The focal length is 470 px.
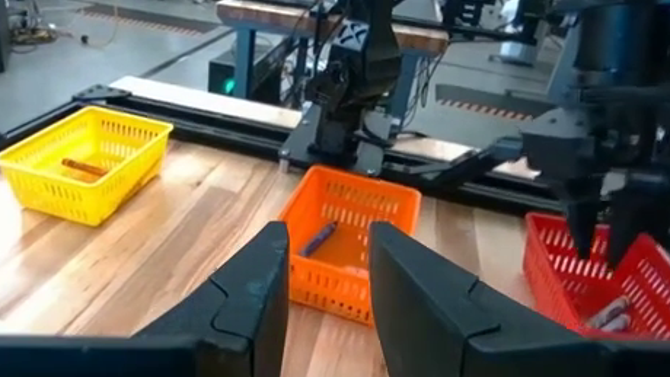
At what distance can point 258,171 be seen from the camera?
1.900ft

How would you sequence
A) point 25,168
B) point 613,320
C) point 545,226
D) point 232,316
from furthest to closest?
point 545,226
point 613,320
point 25,168
point 232,316

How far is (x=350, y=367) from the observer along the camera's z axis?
0.352 m

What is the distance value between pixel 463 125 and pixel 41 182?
9.361 feet

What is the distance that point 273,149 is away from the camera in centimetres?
60.1

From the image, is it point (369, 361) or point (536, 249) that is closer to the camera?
point (369, 361)

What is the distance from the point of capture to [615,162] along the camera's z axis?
353 millimetres

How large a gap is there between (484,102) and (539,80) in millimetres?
1087

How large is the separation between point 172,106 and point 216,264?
0.338 meters

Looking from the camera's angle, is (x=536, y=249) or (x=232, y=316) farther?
(x=536, y=249)

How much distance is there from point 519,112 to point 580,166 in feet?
10.848

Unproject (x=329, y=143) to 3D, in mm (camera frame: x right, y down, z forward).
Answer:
(-8, -56, 582)

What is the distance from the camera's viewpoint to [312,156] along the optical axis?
0.582 meters

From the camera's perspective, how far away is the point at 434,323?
0.237 feet

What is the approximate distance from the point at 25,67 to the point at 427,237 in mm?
3421

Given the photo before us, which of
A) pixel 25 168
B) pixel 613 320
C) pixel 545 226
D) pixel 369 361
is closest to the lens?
pixel 369 361

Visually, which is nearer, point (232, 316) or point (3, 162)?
point (232, 316)

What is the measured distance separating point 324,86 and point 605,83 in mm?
288

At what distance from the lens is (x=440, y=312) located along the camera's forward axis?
0.228 ft

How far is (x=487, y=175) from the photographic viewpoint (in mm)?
618

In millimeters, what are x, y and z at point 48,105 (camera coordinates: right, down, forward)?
(-1638, -472, 2525)

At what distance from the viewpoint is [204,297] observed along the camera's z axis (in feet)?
0.220

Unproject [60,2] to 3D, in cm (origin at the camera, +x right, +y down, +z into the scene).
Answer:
(-286.0, -194.0, 454.7)
